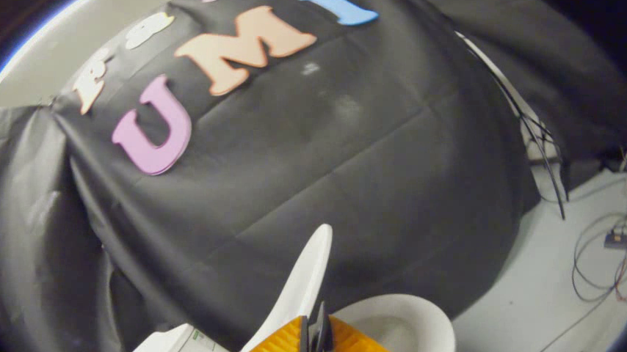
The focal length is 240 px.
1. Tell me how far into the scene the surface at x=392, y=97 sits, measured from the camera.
51 cm
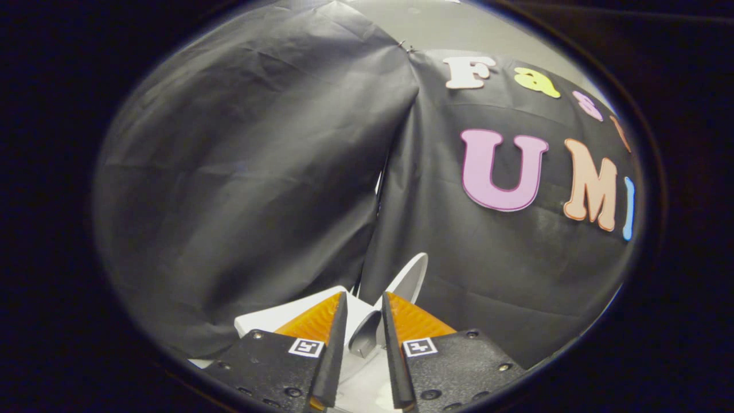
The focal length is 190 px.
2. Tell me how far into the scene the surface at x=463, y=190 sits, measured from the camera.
54 cm
